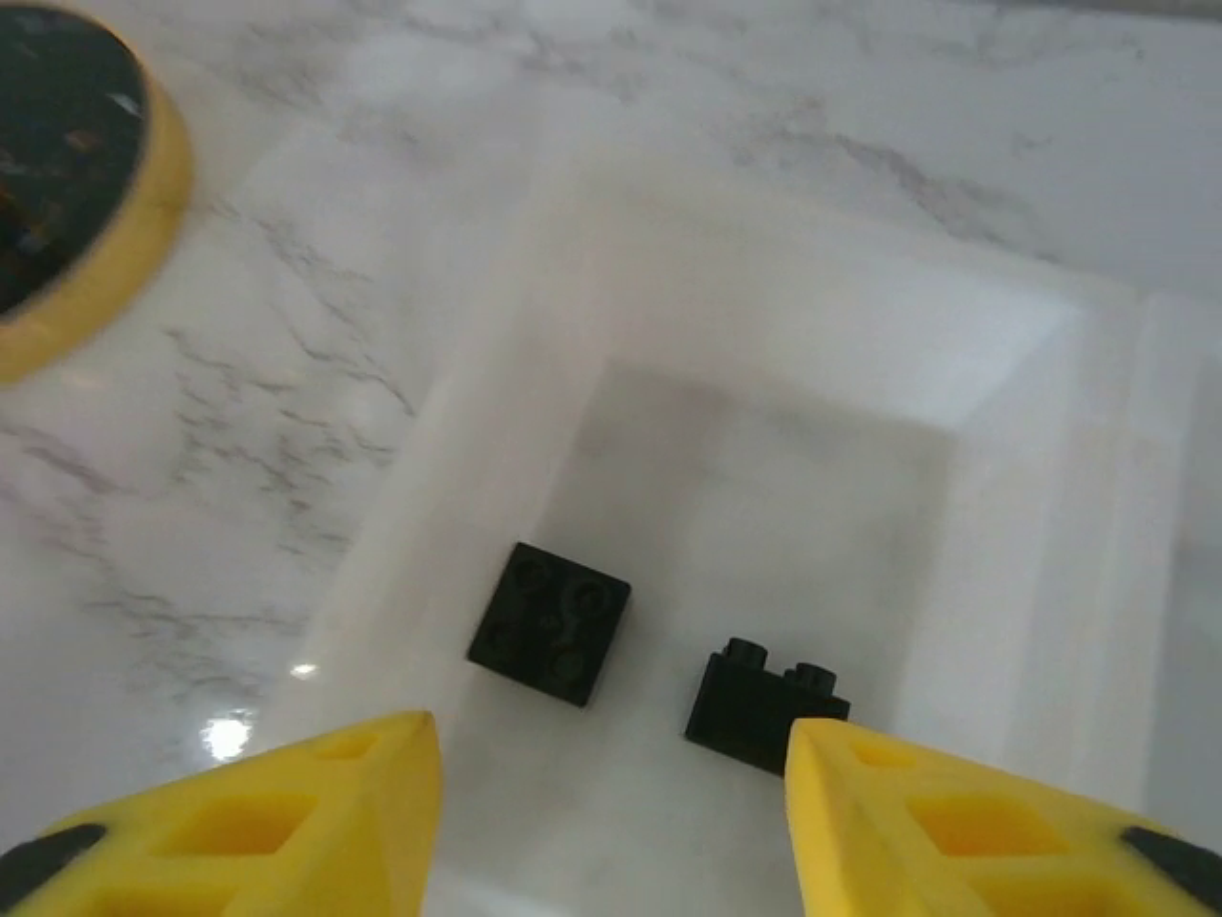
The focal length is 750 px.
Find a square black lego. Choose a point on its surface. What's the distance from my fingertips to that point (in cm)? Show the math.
Where the fingertips would meet: at (615, 754), depth ≈ 9.3 cm
Square black lego: at (545, 635), depth ≈ 18.2 cm
Ahead = object depth - fingertip depth = 18.2 - 9.3 = 8.9 cm
Right of the fingertips ≈ -1.6 cm
Down from the fingertips ≈ 0.5 cm
Straight-line distance = √(ahead² + right² + down²) = √(8.9² + (-1.6)² + 0.5²) = 9.1 cm
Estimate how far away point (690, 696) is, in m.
0.192
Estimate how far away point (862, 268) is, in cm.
15.4
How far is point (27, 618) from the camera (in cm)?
21.0
